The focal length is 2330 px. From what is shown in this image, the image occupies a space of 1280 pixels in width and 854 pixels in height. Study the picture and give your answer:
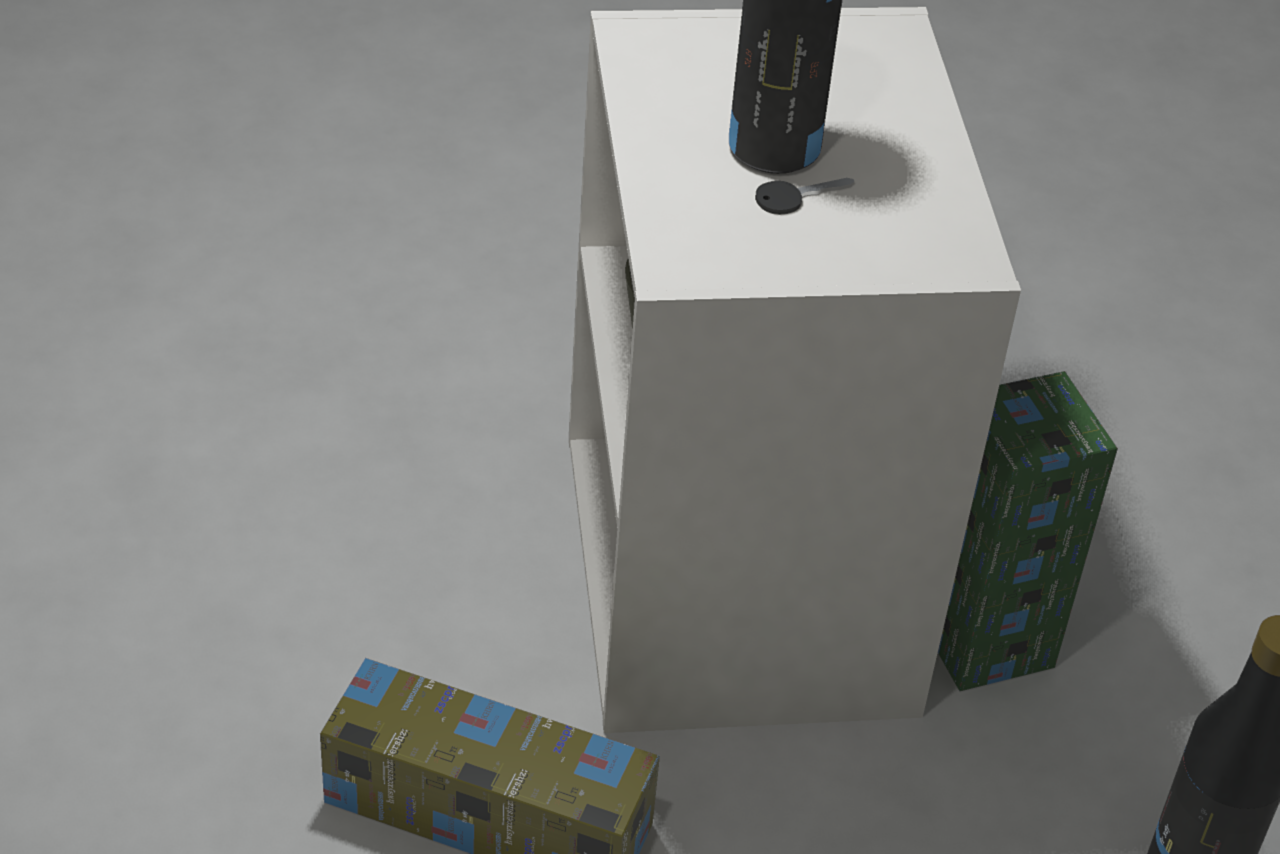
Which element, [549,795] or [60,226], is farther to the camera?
[60,226]

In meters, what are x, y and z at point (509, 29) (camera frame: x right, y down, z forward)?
(-0.113, -0.345, 2.020)

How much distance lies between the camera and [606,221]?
59.67 inches

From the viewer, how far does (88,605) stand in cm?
152.9

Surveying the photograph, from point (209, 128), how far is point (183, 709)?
1.973 feet

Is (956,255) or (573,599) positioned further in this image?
(573,599)

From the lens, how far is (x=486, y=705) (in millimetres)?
1400

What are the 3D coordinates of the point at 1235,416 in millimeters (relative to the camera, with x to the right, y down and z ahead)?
(441, -8, 1723)

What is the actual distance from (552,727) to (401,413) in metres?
0.36

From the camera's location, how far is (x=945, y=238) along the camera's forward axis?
127.5 cm

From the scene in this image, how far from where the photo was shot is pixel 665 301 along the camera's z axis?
1224 mm

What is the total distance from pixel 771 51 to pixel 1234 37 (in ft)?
3.15

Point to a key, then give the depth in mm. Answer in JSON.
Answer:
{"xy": [791, 195], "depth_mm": 1288}

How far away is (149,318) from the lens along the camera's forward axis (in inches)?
68.09

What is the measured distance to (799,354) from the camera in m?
1.26

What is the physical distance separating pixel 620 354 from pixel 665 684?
0.682 feet

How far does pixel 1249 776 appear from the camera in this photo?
1.30 m
